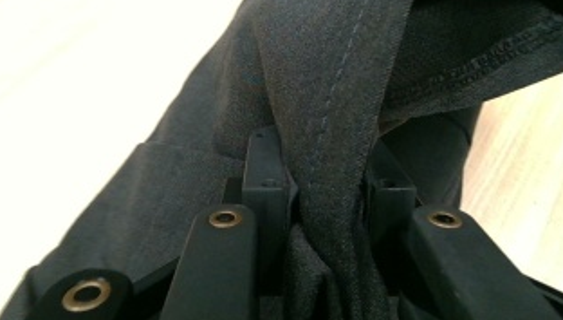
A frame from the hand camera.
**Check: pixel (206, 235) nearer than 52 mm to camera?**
no

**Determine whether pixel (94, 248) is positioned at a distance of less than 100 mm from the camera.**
no

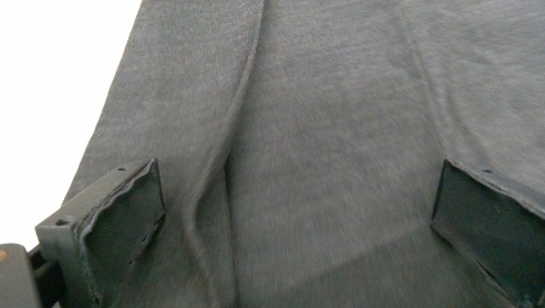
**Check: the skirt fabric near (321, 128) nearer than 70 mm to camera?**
no

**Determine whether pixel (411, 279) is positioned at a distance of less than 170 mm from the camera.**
yes

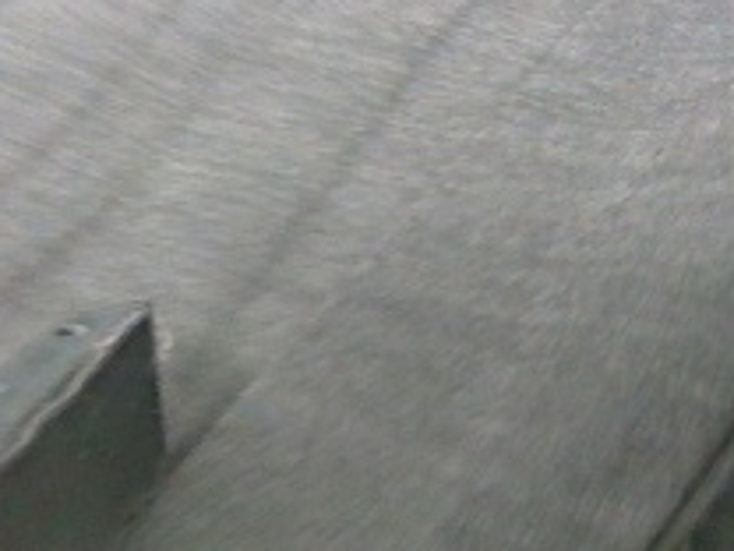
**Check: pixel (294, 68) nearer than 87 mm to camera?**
no

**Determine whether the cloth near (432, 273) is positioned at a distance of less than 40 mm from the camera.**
no

